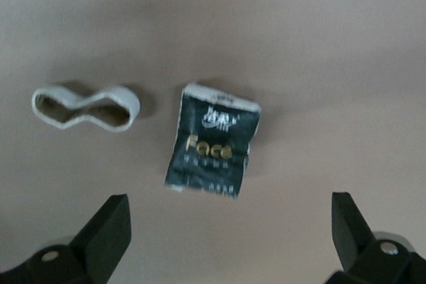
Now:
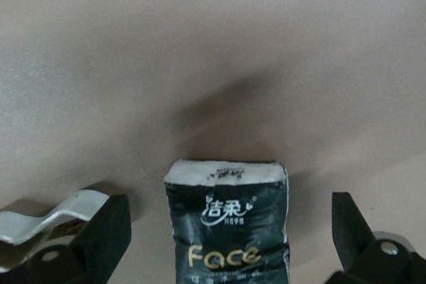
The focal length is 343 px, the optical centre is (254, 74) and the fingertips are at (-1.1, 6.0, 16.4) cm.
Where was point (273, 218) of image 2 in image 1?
[246, 133]
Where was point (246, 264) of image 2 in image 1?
[221, 157]
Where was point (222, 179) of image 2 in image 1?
[220, 100]
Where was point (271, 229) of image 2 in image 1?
[243, 140]
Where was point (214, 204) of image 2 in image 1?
[212, 114]
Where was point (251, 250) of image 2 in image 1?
[227, 149]
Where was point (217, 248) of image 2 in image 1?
[207, 141]
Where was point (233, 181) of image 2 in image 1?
[227, 104]
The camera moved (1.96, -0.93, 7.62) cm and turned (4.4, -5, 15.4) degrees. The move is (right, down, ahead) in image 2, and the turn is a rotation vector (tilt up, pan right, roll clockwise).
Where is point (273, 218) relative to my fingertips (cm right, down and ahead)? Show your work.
Match in image 1: (246, 133)
Lens distortion: small
With the camera's turn undone = (246, 133) rotated by (-4.4, 5, -15.4) degrees = (296, 156)
Parallax in y = 156 - 218 = -62 px
Pixels from centre = 156 - 74 = 82 px
Depth = (focal length × move down - pixels from centre × move ahead) / parallax = (343 × (-0.93) - 82 × 7.62) / (-62) = (-318.99 - 624.84) / (-62) = -943.83 / (-62) = 15.2 cm
Right of the camera = (x - centre x) × depth / focal length = (273 - 254) × 15.2 / 343 = 0.8 cm
Down from the camera = (y - centre y) × depth / focal length = (218 - 74) × 15.2 / 343 = 6.4 cm
Offset = (right, down, depth) - fingertips = (0.8, 6.4, 15.2) - (-1.1, 6.0, 16.4) = (1.9, 0.4, -1.2) cm
If I closed now, would that point be between the fingertips? yes
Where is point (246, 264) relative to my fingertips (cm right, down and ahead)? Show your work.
Match in image 1: (221, 157)
Lens distortion: small
With the camera's turn undone = (221, 157) rotated by (-4.4, 5, -15.4) degrees = (278, 187)
Parallax in y = 187 - 264 = -77 px
Pixels from centre = 187 - 74 = 113 px
Depth = (focal length × move down - pixels from centre × move ahead) / parallax = (343 × (-0.93) - 113 × 7.62) / (-77) = (-318.99 - 861.06) / (-77) = -1180.05 / (-77) = 15.3 cm
Right of the camera = (x - centre x) × depth / focal length = (246 - 254) × 15.3 / 343 = -0.4 cm
Down from the camera = (y - centre y) × depth / focal length = (264 - 74) × 15.3 / 343 = 8.5 cm
Offset = (right, down, depth) - fingertips = (-0.4, 8.5, 15.3) - (-1.1, 6.0, 16.4) = (0.7, 2.5, -1.1) cm
If I closed now, would that point be between the fingertips? no
